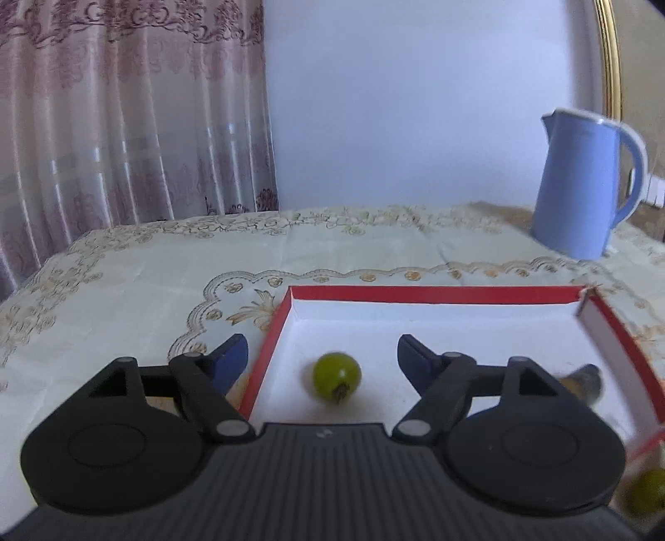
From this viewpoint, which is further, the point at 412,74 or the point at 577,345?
the point at 412,74

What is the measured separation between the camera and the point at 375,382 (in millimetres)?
214

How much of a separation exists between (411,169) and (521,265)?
75.8cm

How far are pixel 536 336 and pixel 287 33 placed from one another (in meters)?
1.230

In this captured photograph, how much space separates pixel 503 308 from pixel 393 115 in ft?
2.972

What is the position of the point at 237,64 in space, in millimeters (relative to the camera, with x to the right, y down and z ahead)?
(-328, -755, 967)

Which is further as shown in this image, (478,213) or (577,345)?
(478,213)

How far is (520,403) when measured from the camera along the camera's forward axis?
60 millimetres

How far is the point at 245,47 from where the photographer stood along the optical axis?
3.202 feet

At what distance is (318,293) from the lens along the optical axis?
275 mm

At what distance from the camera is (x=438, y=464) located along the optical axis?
0.156 feet

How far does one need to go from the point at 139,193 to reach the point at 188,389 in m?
0.914

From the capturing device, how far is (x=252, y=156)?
3.807 feet

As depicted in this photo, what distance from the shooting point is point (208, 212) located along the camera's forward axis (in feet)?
3.548

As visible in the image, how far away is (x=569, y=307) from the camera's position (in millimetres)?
247

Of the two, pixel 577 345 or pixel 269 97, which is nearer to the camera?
pixel 577 345

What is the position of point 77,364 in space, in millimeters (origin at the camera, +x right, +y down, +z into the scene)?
(-238, 97, 217)

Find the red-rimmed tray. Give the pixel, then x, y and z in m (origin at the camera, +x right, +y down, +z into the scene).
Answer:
(432, 294), at (0.097, 0.027, 0.263)
